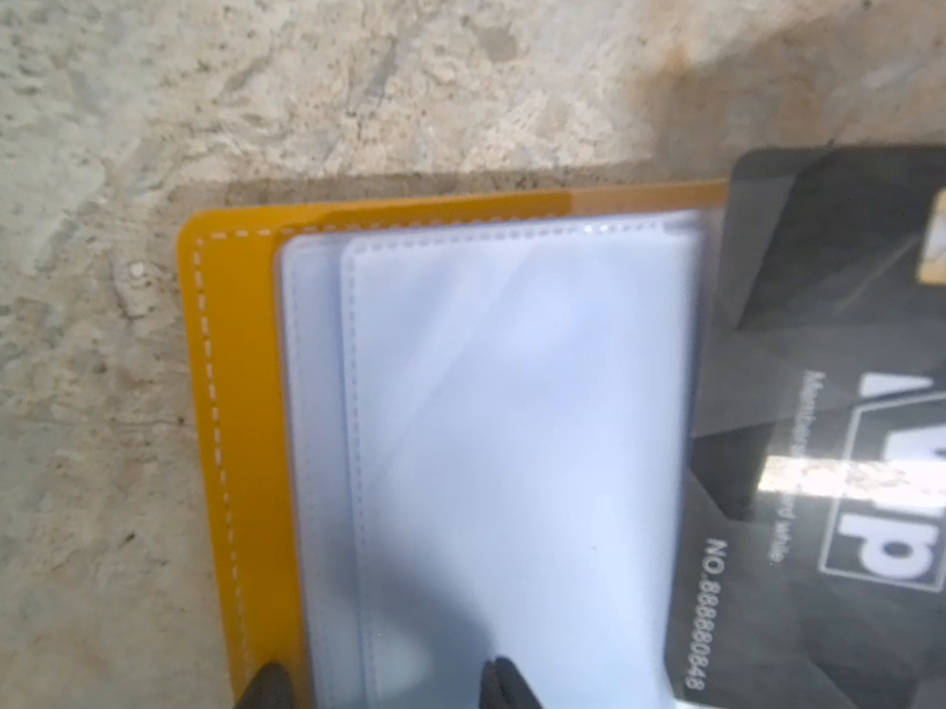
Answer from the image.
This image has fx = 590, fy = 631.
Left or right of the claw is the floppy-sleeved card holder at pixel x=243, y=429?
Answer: Relative to the gripper, the floppy-sleeved card holder at pixel x=243, y=429 is on the left.
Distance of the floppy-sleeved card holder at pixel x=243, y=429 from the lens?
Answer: Looking through the camera, the floppy-sleeved card holder at pixel x=243, y=429 is about 3.4 inches away.
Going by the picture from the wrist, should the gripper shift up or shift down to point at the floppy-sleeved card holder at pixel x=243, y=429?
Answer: Seen from the hand camera, aiming at the floppy-sleeved card holder at pixel x=243, y=429 calls for a shift up.
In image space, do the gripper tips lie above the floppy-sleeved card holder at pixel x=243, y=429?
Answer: No.
